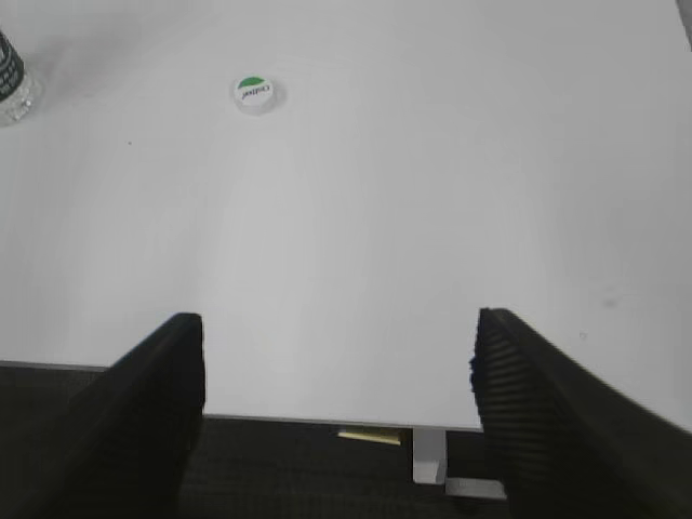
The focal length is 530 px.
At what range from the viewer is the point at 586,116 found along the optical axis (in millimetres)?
434

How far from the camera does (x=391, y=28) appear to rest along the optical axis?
46.5 centimetres

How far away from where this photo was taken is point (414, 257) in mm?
371

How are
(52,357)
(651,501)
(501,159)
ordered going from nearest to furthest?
(651,501), (52,357), (501,159)

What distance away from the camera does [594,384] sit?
87 mm

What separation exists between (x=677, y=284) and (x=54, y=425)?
402 mm

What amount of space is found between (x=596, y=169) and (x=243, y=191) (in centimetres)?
26.9

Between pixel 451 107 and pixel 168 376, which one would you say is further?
pixel 451 107

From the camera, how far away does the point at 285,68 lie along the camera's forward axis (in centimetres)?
43.9

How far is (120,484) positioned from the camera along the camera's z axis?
0.256 ft

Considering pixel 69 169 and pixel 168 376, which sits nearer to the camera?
pixel 168 376

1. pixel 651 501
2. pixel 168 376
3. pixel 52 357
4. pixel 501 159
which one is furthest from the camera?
pixel 501 159

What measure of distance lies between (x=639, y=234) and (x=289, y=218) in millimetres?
254

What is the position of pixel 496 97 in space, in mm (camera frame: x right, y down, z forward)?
(121, -117, 437)

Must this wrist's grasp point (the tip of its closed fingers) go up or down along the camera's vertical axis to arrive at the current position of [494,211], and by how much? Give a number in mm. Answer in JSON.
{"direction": "up", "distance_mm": 46}

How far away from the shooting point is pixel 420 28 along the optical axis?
466mm

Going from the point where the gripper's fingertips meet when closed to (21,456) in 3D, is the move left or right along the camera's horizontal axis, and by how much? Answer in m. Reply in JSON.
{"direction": "left", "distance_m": 0.041}

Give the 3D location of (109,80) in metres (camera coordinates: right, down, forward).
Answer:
(-0.190, -0.126, 0.424)

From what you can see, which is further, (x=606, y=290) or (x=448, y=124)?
(x=448, y=124)

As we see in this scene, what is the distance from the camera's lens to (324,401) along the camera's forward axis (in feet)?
1.066

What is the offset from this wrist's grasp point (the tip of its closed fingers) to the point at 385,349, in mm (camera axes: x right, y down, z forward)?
(25, 45, 220)

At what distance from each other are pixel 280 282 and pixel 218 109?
0.155 metres

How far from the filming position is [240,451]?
0.943 m

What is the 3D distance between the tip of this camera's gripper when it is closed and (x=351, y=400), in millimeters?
218

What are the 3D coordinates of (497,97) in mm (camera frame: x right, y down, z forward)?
(122, -117, 437)

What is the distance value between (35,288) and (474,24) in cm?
40.4

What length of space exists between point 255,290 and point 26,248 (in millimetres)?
157
